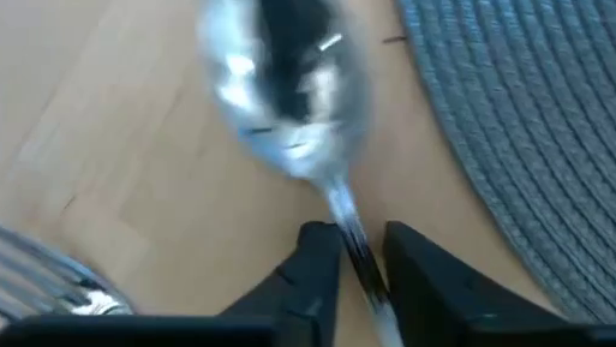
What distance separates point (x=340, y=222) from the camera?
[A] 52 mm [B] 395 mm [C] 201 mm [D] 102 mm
D
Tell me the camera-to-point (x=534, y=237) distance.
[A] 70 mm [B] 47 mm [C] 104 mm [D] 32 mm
C
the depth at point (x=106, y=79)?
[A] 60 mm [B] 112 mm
B
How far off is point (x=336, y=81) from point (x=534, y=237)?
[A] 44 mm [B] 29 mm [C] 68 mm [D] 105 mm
C
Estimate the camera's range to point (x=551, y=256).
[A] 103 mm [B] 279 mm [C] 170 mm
A
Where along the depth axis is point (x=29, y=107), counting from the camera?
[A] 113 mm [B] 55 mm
A
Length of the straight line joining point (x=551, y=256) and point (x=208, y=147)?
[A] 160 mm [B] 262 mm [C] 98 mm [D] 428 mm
C
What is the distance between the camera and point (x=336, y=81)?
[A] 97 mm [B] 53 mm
A
